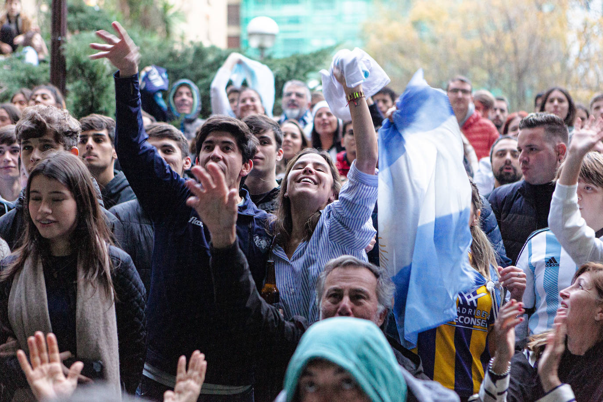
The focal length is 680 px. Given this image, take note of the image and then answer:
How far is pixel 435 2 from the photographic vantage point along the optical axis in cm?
3206

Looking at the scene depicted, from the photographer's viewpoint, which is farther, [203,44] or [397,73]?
[397,73]

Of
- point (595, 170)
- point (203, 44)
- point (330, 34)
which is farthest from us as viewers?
point (330, 34)

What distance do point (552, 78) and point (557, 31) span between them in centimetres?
157

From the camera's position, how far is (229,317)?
106 inches

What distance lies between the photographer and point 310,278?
327 cm

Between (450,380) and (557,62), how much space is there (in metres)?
19.1

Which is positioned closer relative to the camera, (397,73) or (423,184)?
(423,184)

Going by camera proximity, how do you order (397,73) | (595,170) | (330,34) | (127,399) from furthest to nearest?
(330,34) > (397,73) > (595,170) > (127,399)

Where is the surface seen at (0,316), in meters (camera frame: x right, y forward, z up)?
(-1.31, 2.95, -0.50)

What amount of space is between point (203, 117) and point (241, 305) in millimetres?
7093

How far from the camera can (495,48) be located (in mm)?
22219

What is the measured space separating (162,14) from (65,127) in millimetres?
16098

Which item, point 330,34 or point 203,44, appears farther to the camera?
point 330,34

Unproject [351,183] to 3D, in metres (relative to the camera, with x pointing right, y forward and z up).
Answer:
(0.23, 3.20, 0.08)

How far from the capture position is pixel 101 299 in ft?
9.70

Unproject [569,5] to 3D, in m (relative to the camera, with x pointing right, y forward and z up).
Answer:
(6.96, 17.58, 5.06)

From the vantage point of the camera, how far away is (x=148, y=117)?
7027 mm

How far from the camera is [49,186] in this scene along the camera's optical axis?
3031mm

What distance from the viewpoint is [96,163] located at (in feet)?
16.3

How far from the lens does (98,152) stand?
500 cm

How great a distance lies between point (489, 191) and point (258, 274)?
375 cm

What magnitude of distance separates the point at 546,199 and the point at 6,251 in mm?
3510
